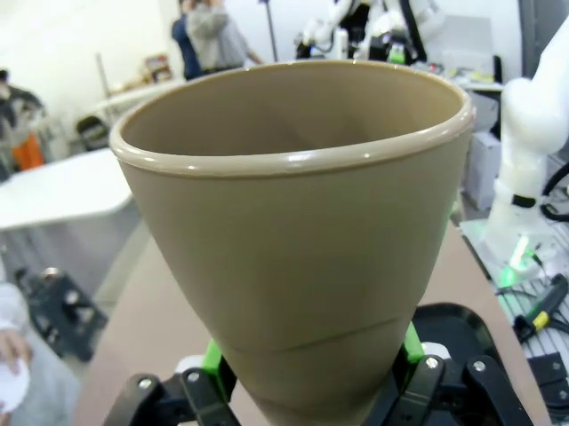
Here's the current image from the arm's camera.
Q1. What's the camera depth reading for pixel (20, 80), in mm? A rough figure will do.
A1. 3236mm

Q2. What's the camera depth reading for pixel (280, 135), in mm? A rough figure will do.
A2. 109mm

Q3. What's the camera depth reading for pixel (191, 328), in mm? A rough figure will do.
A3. 434mm

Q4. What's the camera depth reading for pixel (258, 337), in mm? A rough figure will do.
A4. 71mm

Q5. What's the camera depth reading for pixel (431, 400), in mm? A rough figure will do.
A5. 75mm

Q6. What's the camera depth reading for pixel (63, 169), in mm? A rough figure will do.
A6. 1208mm

